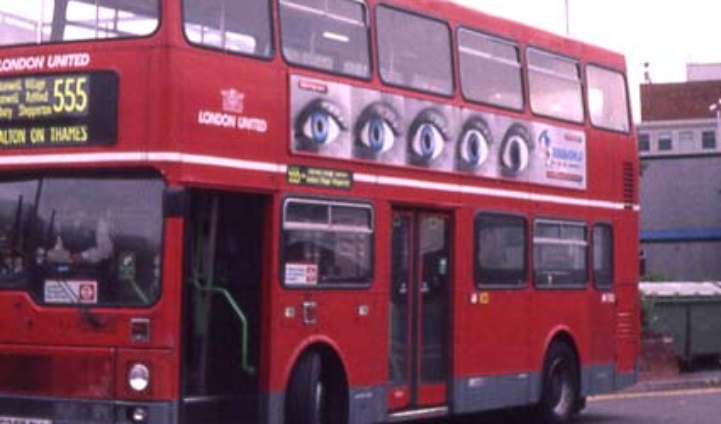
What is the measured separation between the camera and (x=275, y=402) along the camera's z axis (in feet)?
43.9

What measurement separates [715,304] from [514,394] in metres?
10.9

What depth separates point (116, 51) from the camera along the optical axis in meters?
12.5

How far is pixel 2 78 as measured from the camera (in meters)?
12.9

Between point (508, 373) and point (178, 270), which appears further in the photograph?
point (508, 373)

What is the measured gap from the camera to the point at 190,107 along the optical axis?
494 inches

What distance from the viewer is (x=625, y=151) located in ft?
64.8

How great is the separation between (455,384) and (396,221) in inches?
80.3

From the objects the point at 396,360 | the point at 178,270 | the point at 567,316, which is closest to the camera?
the point at 178,270

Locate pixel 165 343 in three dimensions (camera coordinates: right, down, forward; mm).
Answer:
(-1530, 1031, 12276)

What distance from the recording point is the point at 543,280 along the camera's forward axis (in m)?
18.0

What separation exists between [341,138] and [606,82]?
20.3ft

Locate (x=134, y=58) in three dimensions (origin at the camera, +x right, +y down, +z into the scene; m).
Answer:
(-1.80, -1.22, 12.43)

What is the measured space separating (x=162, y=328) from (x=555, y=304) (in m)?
7.07

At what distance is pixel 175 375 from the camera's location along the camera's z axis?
12322mm

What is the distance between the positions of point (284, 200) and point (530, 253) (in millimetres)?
4795

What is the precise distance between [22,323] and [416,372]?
14.8 ft

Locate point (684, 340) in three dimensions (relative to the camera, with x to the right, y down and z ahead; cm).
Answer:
(549, 217, 2666)

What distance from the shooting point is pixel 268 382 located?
13.3 meters

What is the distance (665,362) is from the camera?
25.8 meters

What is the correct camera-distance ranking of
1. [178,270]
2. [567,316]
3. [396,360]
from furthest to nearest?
[567,316]
[396,360]
[178,270]

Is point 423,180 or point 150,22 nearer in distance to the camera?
point 150,22

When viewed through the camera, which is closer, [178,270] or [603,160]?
[178,270]
